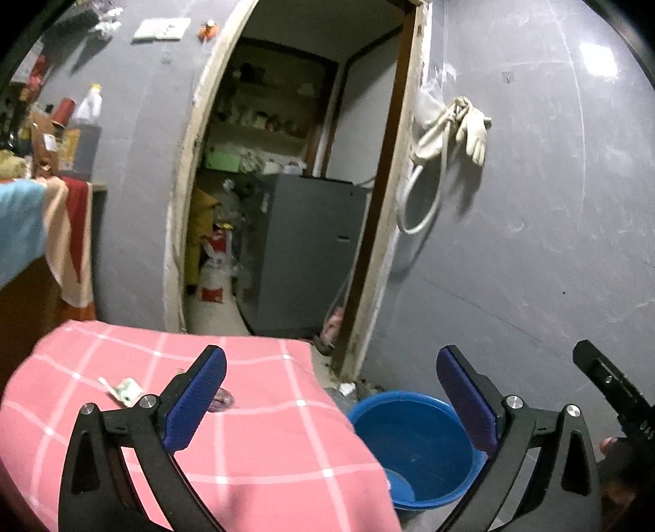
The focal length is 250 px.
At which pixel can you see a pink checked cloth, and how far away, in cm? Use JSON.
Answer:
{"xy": [254, 442], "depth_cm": 22.2}

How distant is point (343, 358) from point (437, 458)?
689 millimetres

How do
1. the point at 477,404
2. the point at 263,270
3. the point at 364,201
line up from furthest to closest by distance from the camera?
the point at 364,201 → the point at 263,270 → the point at 477,404

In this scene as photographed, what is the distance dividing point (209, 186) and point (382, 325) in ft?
4.745

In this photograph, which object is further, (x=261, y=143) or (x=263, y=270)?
(x=261, y=143)

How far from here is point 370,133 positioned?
129.8cm

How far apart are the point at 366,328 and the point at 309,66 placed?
7.020 ft

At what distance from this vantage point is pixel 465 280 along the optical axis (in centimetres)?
73.0

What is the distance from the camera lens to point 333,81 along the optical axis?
165.8 cm

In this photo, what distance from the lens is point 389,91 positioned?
112.1 cm

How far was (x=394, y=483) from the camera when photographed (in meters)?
0.457

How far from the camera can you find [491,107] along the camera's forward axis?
58.1 cm

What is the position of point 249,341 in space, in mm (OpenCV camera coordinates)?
(-141, 116, 417)

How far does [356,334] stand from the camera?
3.385 ft

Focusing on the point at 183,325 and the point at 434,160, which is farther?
the point at 434,160

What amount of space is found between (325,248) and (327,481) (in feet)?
3.599

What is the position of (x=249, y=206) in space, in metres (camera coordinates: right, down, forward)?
(-0.465, -0.409, 1.385)

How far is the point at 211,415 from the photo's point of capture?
0.803 ft
